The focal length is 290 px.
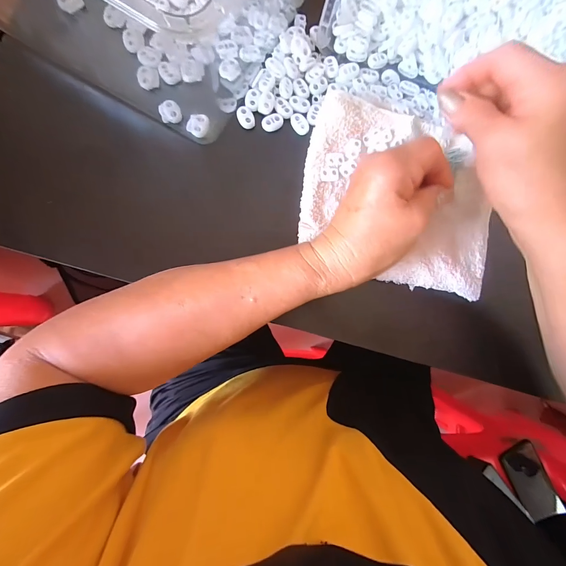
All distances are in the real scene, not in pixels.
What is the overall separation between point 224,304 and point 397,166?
148mm

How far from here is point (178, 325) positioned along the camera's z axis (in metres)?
0.212

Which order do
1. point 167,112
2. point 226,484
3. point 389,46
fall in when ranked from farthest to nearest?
point 389,46
point 167,112
point 226,484

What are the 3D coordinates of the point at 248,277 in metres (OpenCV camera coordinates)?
(-0.025, -0.004, 0.215)

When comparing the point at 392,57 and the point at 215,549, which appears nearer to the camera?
the point at 215,549

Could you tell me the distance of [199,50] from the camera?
29.2 cm

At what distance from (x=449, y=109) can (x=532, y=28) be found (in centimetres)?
18.9

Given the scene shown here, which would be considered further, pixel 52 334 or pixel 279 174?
pixel 279 174

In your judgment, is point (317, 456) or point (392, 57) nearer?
point (317, 456)

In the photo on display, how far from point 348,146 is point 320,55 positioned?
0.367 ft

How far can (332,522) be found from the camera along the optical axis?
175 millimetres

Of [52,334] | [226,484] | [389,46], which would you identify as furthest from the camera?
[389,46]

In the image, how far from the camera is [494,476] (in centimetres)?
51.4

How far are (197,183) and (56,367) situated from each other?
7.67 inches

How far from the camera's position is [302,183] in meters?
0.286

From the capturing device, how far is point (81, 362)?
20.4cm

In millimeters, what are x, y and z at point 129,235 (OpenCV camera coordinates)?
(-150, -47, 286)

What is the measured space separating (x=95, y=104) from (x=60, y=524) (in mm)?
328

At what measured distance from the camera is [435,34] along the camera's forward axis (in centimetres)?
29.5

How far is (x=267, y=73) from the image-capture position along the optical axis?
0.970 feet

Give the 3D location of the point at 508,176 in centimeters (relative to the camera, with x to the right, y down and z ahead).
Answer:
(15.2, -7.2, 19.7)

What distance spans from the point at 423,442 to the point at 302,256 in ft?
1.296

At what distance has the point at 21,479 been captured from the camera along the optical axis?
147 millimetres
